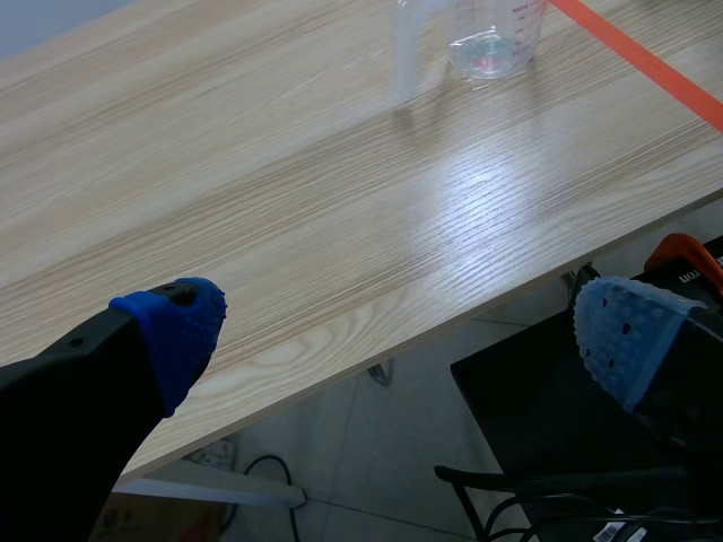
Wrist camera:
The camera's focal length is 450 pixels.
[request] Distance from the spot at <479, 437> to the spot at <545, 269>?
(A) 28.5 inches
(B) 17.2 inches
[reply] A
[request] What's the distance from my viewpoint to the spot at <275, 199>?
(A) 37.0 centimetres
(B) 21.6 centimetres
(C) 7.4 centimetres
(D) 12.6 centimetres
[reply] A
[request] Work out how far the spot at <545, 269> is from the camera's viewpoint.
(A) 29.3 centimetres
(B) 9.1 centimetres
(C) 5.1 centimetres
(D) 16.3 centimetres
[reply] A
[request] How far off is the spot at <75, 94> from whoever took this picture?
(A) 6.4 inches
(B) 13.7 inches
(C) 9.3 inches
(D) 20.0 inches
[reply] D
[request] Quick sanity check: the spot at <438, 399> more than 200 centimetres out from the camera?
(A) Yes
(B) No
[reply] B
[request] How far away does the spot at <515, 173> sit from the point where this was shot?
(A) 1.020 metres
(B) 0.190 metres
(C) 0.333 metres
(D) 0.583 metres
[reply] C
